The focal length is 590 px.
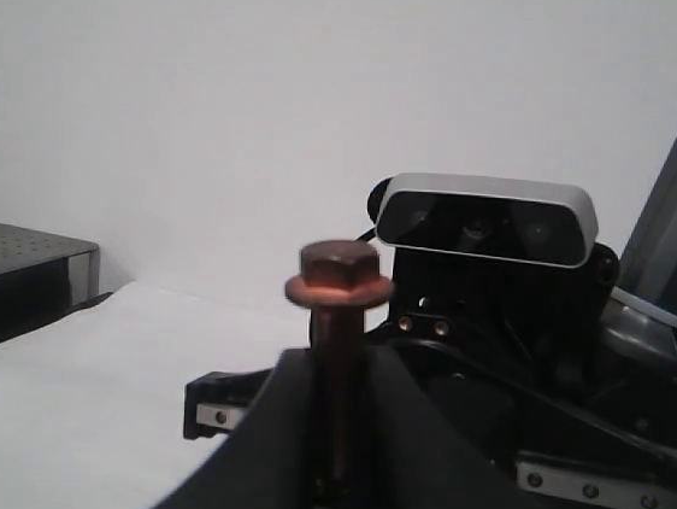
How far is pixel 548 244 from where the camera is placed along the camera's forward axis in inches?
7.02

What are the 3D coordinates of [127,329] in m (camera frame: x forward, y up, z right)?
(0.671, -0.084, -0.237)

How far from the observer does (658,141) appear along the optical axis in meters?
0.620

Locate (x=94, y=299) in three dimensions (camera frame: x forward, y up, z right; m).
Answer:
(0.745, -0.056, -0.304)

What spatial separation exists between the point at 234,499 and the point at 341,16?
0.667 meters

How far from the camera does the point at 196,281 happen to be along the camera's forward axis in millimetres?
784

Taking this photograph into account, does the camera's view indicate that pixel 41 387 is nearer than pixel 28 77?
Yes

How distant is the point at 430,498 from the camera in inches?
2.74

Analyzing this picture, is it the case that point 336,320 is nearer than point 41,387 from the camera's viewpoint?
Yes

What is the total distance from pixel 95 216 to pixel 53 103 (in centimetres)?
15.6

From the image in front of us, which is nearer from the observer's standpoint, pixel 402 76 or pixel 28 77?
pixel 402 76

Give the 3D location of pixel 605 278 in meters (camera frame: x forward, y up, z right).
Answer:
(0.202, -0.008, 0.089)

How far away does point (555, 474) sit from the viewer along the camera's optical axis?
0.520 feet

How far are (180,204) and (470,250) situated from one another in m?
0.631

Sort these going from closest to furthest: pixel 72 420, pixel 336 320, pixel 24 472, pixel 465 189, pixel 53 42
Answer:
pixel 336 320
pixel 465 189
pixel 24 472
pixel 72 420
pixel 53 42

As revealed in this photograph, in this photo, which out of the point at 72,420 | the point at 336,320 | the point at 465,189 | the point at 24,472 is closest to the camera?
the point at 336,320

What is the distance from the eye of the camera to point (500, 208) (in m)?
0.178

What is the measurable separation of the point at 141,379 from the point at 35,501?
177mm

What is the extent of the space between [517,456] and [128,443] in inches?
15.23

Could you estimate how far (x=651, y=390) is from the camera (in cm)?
24.6

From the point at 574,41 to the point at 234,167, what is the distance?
0.409 metres

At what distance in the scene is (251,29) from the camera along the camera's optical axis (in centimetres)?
69.1

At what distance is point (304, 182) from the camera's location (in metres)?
0.719
